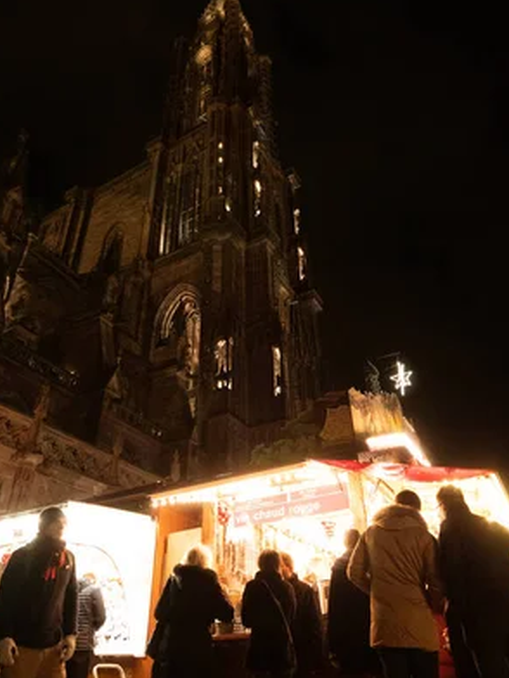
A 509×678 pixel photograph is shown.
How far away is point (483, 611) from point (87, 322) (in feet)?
67.2

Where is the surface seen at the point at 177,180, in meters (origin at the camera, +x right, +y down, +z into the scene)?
(-5.23, -10.69, 35.34)

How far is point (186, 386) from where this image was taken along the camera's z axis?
81.6 feet

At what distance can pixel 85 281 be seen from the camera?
26.9m

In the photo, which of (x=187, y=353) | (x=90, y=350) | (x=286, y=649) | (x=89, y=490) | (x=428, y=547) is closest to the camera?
(x=428, y=547)

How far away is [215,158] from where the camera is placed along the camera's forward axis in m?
33.9

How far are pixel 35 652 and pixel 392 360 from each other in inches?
1161

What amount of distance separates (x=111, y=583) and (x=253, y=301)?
2245 centimetres

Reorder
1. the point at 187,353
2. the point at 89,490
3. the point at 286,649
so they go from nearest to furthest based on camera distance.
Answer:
the point at 286,649
the point at 89,490
the point at 187,353

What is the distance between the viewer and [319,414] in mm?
13335

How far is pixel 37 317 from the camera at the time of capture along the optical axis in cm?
2305

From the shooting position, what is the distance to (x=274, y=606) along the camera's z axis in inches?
176

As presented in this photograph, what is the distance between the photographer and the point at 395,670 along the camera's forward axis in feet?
10.8

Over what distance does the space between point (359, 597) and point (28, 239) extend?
22133mm

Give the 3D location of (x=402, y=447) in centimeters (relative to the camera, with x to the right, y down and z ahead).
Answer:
(286, 210, 1027)

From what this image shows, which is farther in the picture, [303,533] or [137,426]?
[137,426]

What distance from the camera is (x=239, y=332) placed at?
25976mm

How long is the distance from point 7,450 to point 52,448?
1707mm

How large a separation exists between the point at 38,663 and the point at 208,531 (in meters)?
4.31

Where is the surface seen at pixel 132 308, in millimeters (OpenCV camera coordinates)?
(-6791, -1690, 28946)

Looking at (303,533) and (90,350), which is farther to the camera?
(90,350)

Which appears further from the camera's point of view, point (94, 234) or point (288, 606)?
point (94, 234)

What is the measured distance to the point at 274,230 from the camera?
35564mm
